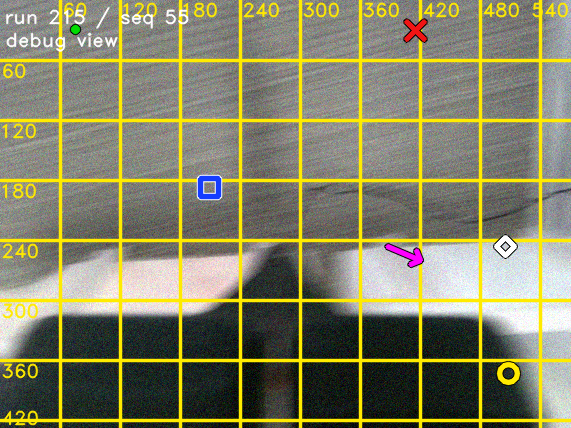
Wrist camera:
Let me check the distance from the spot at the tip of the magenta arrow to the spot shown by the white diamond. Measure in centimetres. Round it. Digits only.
6
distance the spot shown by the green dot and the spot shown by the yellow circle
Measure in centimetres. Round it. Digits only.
20
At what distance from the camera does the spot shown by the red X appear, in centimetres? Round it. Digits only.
17
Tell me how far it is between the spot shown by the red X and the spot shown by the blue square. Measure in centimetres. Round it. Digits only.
13
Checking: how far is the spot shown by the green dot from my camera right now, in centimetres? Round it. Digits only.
16
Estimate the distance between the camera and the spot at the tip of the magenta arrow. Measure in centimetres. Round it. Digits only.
18
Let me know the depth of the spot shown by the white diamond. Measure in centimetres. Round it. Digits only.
20
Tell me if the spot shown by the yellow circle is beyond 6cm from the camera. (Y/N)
N
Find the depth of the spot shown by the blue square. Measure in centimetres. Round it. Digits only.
19
